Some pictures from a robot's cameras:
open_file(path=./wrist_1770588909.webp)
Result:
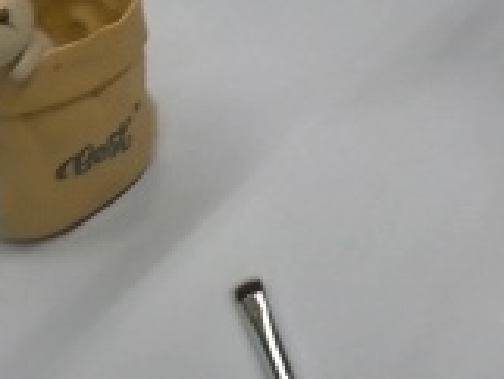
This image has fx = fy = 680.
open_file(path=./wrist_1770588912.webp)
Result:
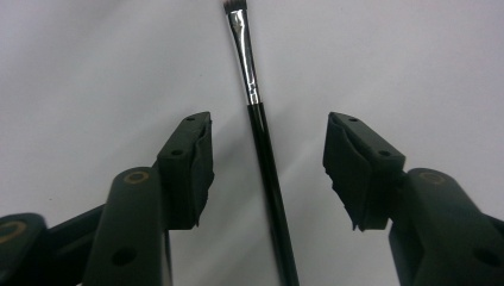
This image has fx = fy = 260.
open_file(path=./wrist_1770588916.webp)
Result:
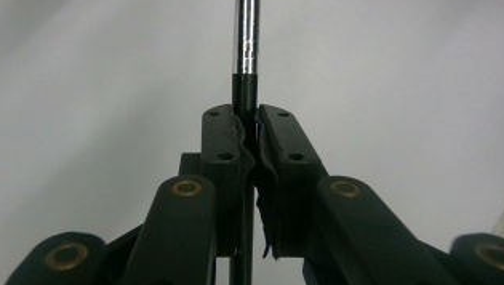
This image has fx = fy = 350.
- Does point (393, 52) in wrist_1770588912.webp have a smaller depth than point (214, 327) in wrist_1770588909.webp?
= Yes.
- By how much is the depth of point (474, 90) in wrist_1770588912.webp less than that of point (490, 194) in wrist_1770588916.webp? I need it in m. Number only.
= 0.074
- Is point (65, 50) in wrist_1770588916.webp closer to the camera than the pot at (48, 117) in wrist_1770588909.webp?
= Yes.
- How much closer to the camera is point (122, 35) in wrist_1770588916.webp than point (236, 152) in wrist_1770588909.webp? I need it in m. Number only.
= 0.142
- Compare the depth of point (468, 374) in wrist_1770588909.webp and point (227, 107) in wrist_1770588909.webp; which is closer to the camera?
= point (468, 374) in wrist_1770588909.webp
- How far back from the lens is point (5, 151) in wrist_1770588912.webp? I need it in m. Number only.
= 0.110
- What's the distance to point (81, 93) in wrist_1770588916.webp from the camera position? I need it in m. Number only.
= 0.140
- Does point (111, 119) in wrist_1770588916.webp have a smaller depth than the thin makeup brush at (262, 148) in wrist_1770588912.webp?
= No.
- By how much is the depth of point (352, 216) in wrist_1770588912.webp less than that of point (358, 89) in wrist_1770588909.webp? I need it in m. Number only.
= 0.236
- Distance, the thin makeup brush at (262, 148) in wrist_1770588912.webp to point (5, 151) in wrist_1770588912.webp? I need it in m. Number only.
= 0.111
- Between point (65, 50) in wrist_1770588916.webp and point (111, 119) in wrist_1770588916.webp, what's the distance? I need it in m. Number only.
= 0.034
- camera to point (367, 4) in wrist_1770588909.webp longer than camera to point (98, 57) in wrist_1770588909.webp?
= Yes.
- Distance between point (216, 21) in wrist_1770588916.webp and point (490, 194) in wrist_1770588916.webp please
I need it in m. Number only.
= 0.182
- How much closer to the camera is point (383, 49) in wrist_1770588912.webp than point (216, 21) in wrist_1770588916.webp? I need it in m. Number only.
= 0.035
